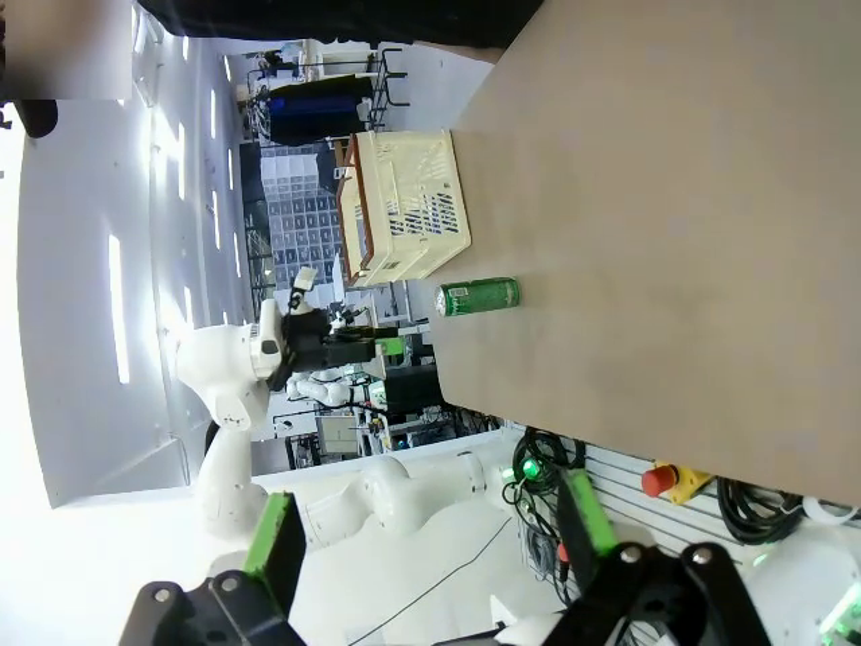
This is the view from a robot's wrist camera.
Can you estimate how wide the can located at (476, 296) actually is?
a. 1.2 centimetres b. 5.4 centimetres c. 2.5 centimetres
b
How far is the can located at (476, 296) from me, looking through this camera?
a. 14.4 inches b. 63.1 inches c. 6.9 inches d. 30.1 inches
d
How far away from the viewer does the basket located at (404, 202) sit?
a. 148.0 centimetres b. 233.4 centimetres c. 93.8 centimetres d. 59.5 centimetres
c
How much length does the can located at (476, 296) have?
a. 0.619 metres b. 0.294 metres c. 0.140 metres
c
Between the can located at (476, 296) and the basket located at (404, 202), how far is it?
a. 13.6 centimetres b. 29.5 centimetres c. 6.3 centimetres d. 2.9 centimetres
b
